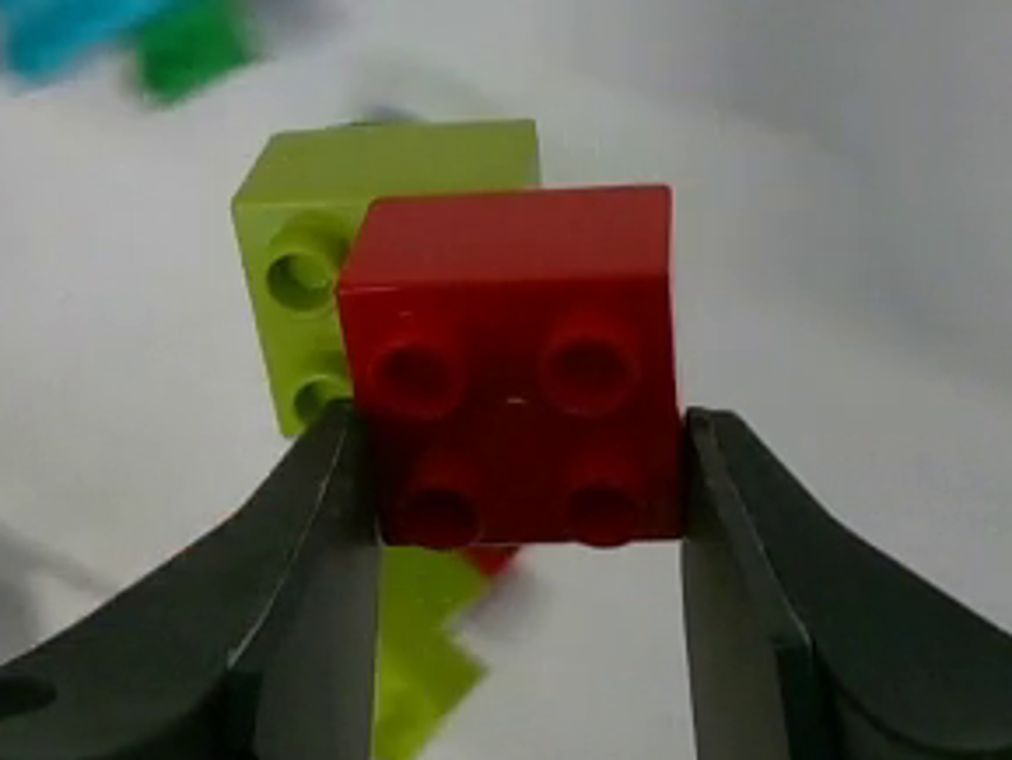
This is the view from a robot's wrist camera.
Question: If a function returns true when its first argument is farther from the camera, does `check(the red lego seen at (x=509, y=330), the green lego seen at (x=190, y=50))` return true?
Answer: no

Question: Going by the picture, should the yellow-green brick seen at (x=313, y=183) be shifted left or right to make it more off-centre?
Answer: left

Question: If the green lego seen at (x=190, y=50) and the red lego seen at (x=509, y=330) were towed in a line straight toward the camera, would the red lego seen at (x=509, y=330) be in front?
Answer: yes

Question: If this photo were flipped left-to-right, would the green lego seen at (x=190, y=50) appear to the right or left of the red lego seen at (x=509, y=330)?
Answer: right

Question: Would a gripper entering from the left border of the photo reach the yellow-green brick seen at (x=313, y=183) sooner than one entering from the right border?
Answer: yes

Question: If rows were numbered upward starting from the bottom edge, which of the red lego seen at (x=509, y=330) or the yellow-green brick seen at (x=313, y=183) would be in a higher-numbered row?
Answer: the yellow-green brick

